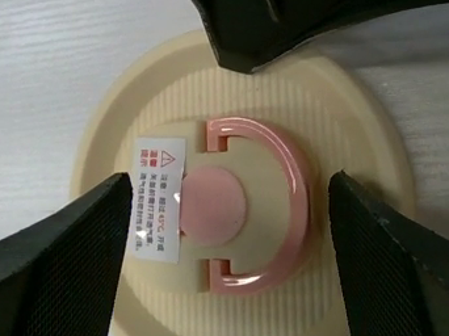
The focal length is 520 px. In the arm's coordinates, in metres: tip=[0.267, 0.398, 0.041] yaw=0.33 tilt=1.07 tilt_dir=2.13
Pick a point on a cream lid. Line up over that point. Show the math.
Cream lid: pixel (345, 129)
Going straight down, the gripper lands at: (233, 188)
Offset right in the picture ≈ 0.033 m
Offset up in the picture ≈ 0.017 m
Picture right, in the arm's axes = (cos(yaw), sin(yaw)) = (cos(0.33), sin(0.33)) = (0.946, 0.324)
Picture up, in the arm's axes = (-sin(yaw), cos(yaw)) = (-0.324, 0.946)
Move = offset right × picture right + offset up × picture up = 0.033 × (0.946, 0.324) + 0.017 × (-0.324, 0.946) = (0.026, 0.027) m
New position = tip + move = (0.267, 0.398) + (0.026, 0.027) = (0.293, 0.425) m
Length of the move = √(0.026² + 0.027²) = 0.037 m
Already lined up (within 0.02 m)? 0.037 ≥ 0.02, so no
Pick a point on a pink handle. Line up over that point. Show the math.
Pink handle: pixel (299, 204)
Going straight down, the gripper lands at: (233, 188)
Offset right in the picture ≈ 0.021 m
Offset up in the picture ≈ -0.004 m
Picture right, in the arm's axes = (cos(yaw), sin(yaw)) = (cos(0.33), sin(0.33)) = (0.946, 0.324)
Picture up, in the arm's axes = (-sin(yaw), cos(yaw)) = (-0.324, 0.946)
Move = offset right × picture right + offset up × picture up = 0.021 × (0.946, 0.324) + (-0.004) × (-0.324, 0.946) = (0.021, 0.003) m
New position = tip + move = (0.267, 0.398) + (0.021, 0.003) = (0.288, 0.401) m
Length of the move = √(0.021² + 0.003²) = 0.021 m
Already lined up (within 0.02 m)? 0.021 ≥ 0.02, so no
